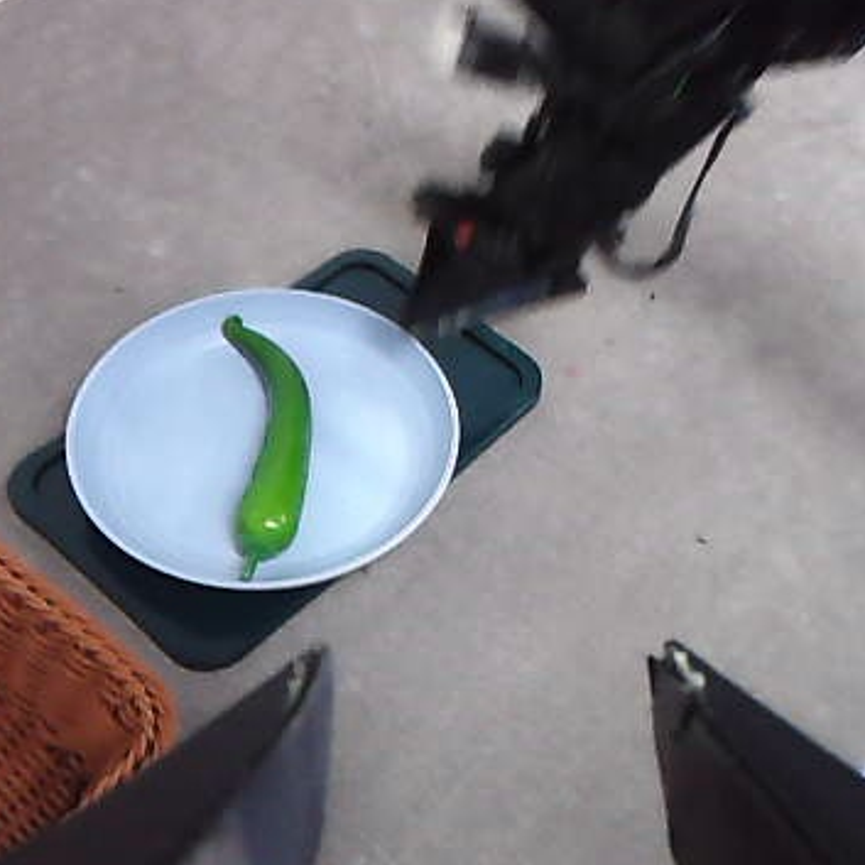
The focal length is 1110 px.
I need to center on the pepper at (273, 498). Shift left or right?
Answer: left
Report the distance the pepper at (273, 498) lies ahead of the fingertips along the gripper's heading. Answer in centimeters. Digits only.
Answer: 40.4
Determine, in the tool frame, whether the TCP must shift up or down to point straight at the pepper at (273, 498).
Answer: down
